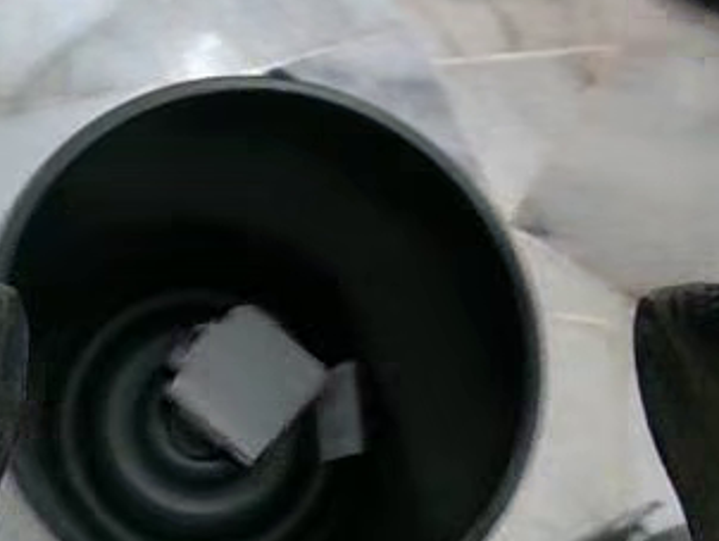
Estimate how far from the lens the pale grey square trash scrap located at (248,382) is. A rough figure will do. About 750 mm
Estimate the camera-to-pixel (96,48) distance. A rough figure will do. About 840 mm
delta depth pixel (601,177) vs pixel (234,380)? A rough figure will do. About 207 mm
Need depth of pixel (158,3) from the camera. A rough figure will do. About 871 mm
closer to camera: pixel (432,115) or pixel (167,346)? Pixel (167,346)
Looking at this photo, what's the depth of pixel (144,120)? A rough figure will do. About 527 mm
